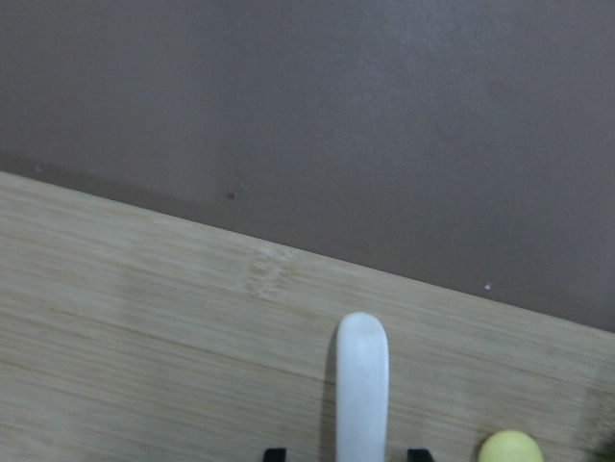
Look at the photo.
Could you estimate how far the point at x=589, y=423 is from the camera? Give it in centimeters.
15.8 cm.
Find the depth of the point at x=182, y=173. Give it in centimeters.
17.3 cm.
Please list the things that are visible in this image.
The image shows a white elongated object with a rounded end, a pale yellow rounded object, a wood-grained surface, a plain dark grey area, two dark tips at the bottom edge and part of a dark object at the right edge.
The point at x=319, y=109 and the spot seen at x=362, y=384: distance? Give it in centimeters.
10.3 cm.
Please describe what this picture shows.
The picture shows a close view of a white, round-ended elongated object on a light wood-grained surface, with a pale yellow rounded object to its right and a plain dark grey area above.
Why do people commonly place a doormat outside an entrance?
People commonly place a doormat there so that visitors can wipe dirt and moisture from their shoes before entering.
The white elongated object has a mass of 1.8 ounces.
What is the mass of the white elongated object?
1.8 ounces
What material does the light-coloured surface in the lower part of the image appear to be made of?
It appears to be made of wood or bamboo.
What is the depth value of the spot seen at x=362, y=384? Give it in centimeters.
15.0 cm.
